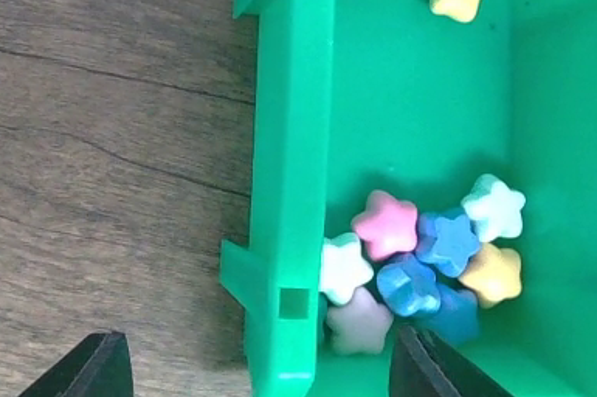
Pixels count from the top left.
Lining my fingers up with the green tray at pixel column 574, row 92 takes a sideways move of 10 centimetres to the right.
